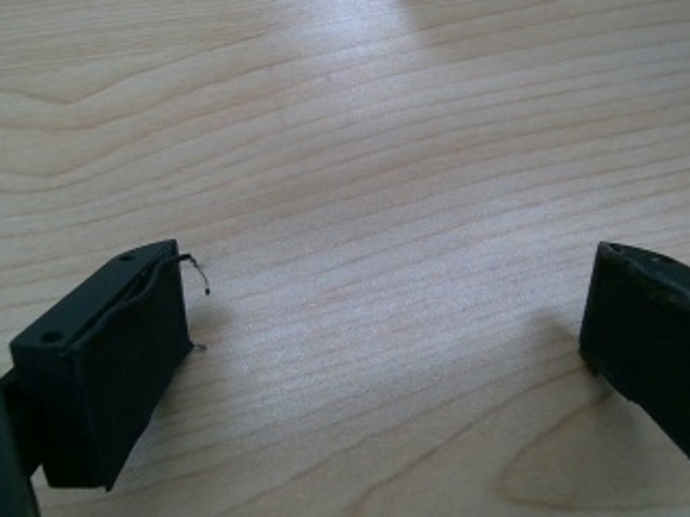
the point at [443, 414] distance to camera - 9.4 cm
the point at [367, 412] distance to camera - 9.4 cm
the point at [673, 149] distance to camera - 12.3 cm
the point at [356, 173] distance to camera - 11.9 cm
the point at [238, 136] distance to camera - 12.4 cm
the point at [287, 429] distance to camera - 9.2 cm
